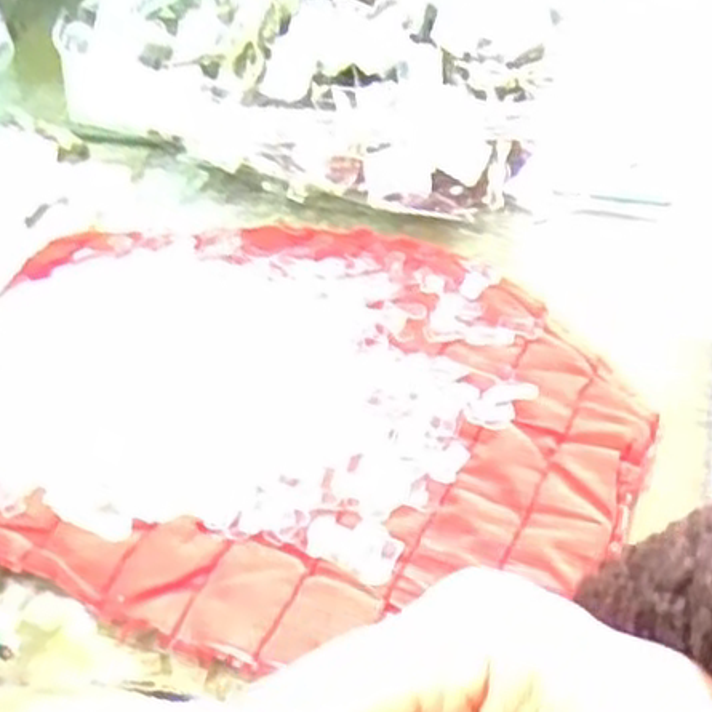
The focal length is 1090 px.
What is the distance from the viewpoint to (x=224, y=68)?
1.708 feet

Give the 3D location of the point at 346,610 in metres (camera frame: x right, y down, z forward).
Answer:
(-0.003, 0.076, 0.326)

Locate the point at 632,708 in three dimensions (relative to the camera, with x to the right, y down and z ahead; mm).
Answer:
(47, 60, 180)

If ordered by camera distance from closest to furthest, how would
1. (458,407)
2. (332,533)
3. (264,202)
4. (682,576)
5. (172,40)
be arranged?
(682,576) < (332,533) < (458,407) < (264,202) < (172,40)

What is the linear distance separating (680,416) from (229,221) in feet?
0.72

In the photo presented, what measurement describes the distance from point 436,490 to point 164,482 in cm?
9.0

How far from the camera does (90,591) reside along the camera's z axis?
340 millimetres

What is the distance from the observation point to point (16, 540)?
353mm

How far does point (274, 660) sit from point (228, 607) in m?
0.02

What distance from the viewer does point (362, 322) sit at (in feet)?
1.42

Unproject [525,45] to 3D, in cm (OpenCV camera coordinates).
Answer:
(8.0, -14.7, 51.4)

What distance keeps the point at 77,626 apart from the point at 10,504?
51 mm

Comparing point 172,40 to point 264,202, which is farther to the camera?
point 172,40

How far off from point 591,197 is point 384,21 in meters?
0.12

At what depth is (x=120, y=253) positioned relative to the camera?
1.550ft

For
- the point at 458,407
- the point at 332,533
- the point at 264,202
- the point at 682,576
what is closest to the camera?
the point at 682,576

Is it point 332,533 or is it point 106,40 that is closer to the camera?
point 332,533

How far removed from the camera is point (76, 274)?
462mm

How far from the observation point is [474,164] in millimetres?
479

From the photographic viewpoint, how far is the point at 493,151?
1.558 feet

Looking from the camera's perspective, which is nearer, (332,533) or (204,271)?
(332,533)

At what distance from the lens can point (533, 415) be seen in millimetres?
385

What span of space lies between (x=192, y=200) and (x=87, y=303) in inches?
3.39
